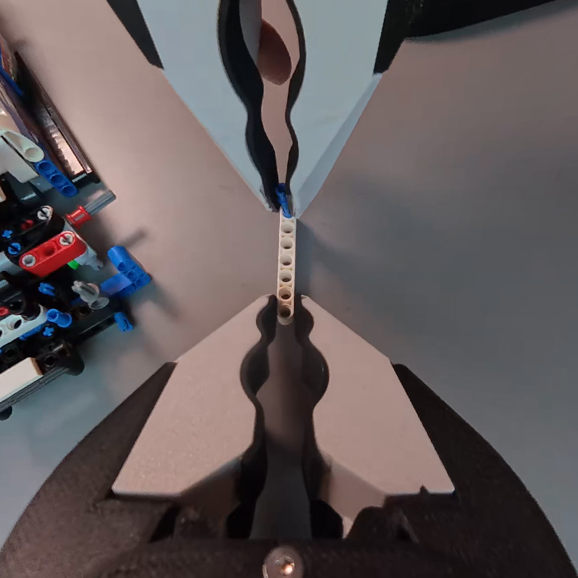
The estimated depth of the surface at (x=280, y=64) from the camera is 149 mm.
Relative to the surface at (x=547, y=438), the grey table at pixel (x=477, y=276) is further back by 28 mm.
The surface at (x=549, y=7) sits 222 mm from the camera.
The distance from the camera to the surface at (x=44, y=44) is 223 mm.
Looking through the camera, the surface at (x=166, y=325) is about 155 mm away.
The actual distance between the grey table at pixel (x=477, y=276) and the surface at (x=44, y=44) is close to 274 mm.
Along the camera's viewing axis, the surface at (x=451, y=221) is 172 mm out.
